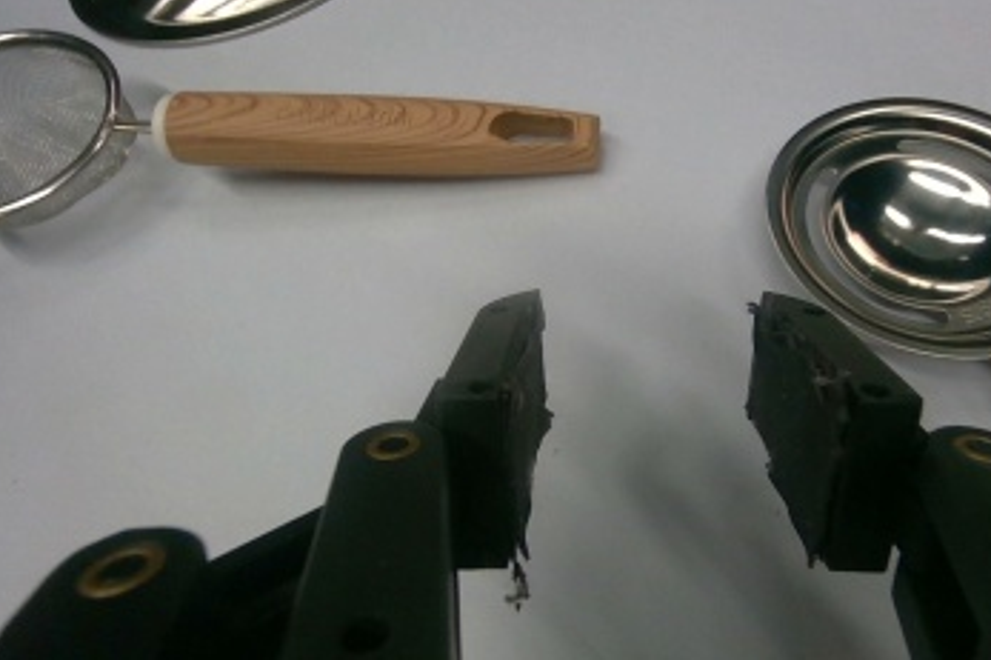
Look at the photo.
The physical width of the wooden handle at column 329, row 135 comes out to 2.0 cm.
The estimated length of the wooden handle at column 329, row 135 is 12.3 cm.
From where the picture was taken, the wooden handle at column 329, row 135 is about 16.9 cm away.
